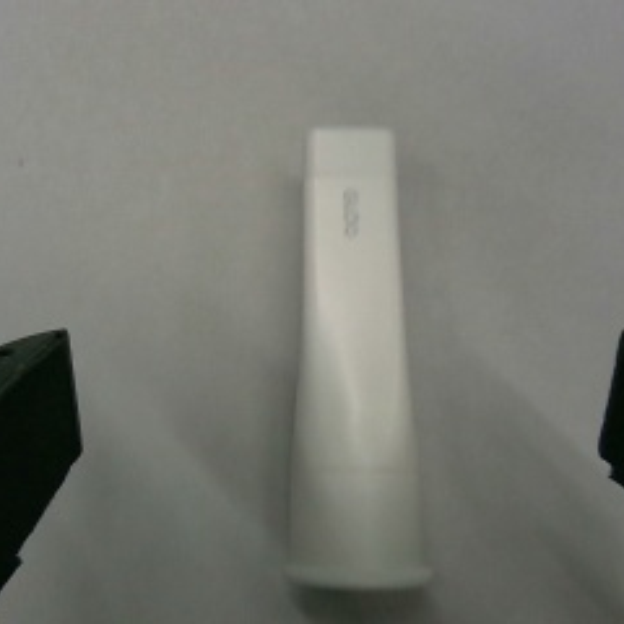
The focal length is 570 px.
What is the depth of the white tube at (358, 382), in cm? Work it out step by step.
Physical size ≈ 8.9 cm
Opposite edges: (358, 128), (358, 588)
Size in the image = 588 - 128 = 460 px
Depth = focal length × physical size / size in the image = 570 × 8.9 / 460 = 11.0 cm
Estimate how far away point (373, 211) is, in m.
0.11
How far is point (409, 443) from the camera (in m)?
0.10
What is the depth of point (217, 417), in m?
0.12
